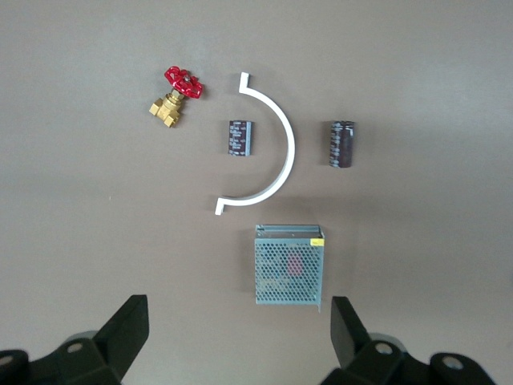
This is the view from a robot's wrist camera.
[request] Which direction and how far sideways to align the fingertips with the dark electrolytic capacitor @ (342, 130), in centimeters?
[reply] Right by 12.1 cm
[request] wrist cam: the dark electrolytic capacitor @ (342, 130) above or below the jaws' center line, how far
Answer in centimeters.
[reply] Up by 12.7 cm
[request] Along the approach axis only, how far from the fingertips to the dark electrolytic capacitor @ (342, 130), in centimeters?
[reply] 26.2 cm
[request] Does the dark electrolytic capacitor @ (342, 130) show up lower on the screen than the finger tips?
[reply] No
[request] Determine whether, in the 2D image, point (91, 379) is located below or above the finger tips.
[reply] Below
